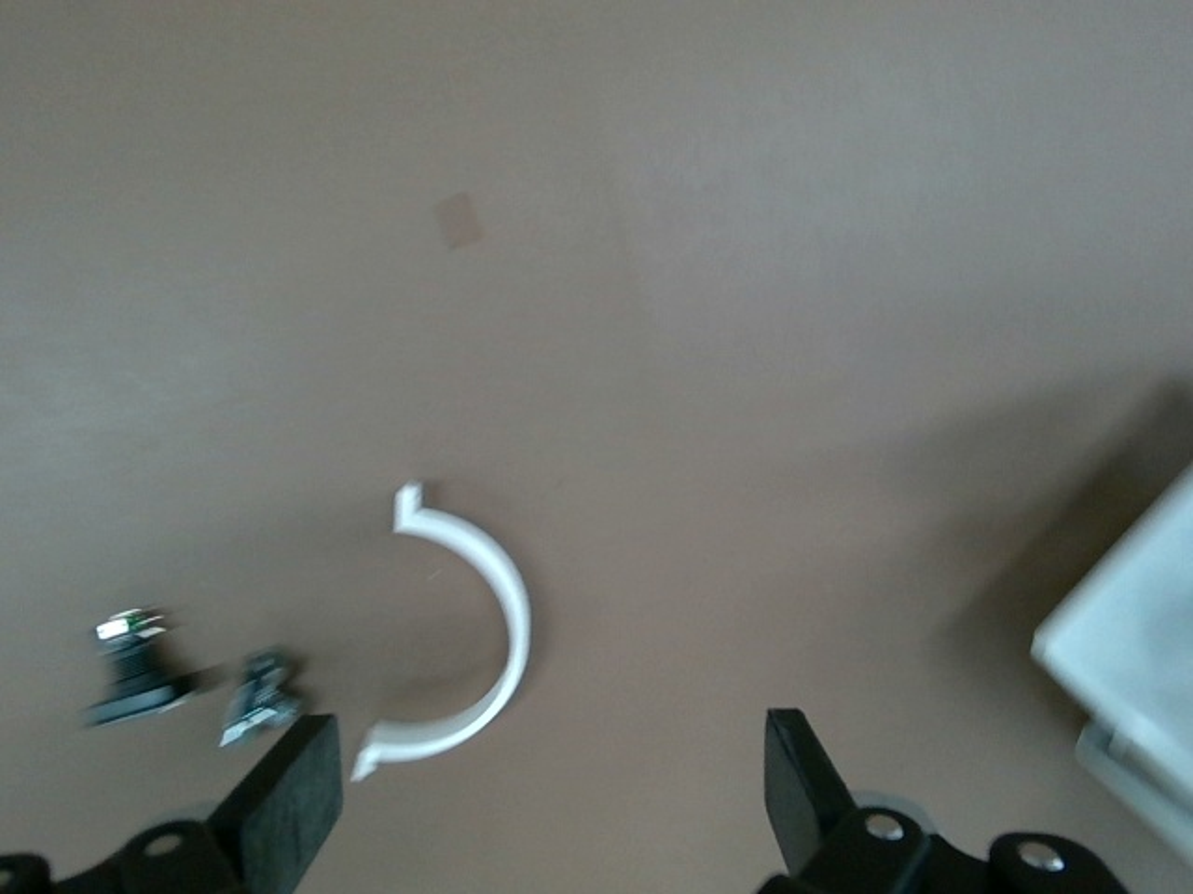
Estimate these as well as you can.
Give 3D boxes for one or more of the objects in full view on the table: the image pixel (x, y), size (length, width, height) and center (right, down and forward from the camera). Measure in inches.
small black metal part: [144, 682], [2.6, 2.5, 0.8], [-11.7, 5.5, 18.1] in
white curved plastic handle: [386, 740], [7.7, 3.9, 0.6], [-3.7, 5.1, 18.7] in

